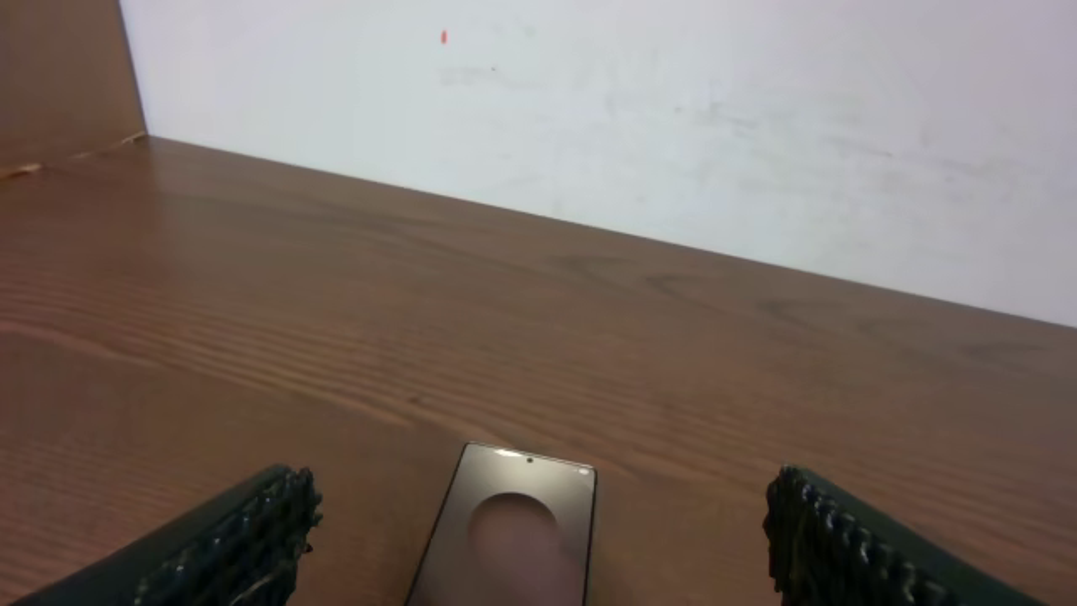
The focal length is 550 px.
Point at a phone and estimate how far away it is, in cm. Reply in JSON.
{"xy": [507, 556], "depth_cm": 25.9}
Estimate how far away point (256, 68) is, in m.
0.582
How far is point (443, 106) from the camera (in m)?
0.575
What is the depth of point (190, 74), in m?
0.595
